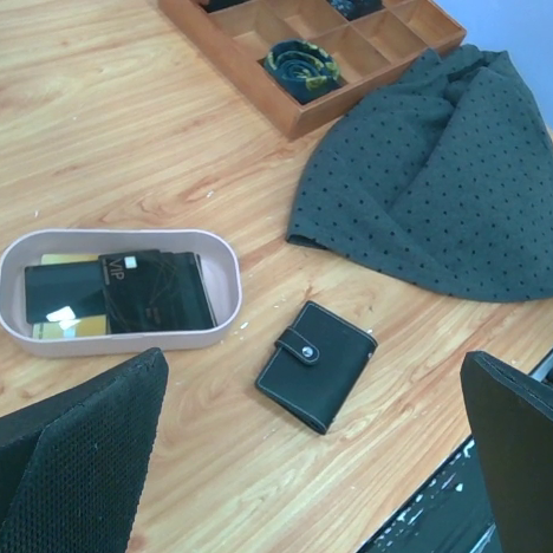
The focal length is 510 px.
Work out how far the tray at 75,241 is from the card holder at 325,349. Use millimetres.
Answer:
238
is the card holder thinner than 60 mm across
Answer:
No
